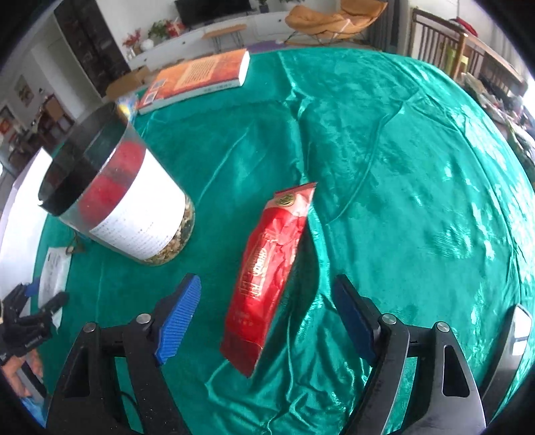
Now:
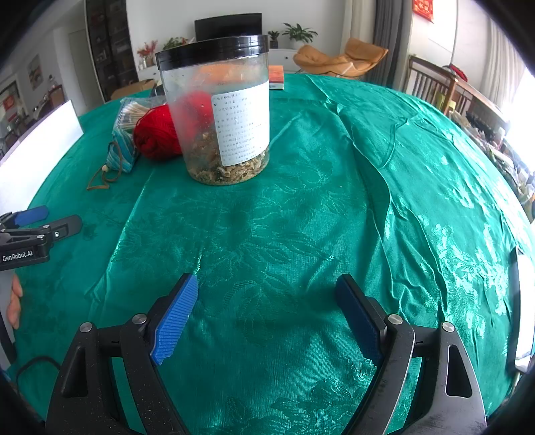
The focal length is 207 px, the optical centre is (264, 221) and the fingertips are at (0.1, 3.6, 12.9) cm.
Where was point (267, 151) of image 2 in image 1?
[187, 221]
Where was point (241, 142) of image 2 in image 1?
[142, 245]
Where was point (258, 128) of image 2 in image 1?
[151, 228]
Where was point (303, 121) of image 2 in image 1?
[247, 145]
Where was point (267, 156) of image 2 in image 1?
[190, 224]
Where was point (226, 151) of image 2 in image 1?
[134, 254]
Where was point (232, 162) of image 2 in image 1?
[146, 257]
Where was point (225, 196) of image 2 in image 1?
[154, 281]
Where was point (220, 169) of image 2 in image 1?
[142, 260]
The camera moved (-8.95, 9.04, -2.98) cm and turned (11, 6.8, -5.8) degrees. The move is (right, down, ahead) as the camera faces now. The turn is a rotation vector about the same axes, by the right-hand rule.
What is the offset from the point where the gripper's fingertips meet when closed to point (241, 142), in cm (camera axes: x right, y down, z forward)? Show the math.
In image 1: (142, 245)
Lens distortion: too large to triangulate
Estimated depth ≈ 14.4 cm
Right of the camera ≈ -1.7 cm
Down from the camera ≈ -5.8 cm
Offset = (right, down, depth) − fingertips = (-1.7, -5.8, 14.4) − (0.1, 3.6, 12.9) = (-1.8, -9.4, 1.5) cm
Between the fingers? no
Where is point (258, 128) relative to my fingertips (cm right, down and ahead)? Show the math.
In image 1: (151, 228)
Lens distortion: too large to triangulate
Estimated depth ≈ 14.5 cm
Right of the camera ≈ -0.5 cm
Down from the camera ≈ -7.0 cm
Offset = (right, down, depth) − fingertips = (-0.5, -7.0, 14.5) − (0.1, 3.6, 12.9) = (-0.6, -10.6, 1.6) cm
Between the fingers? no
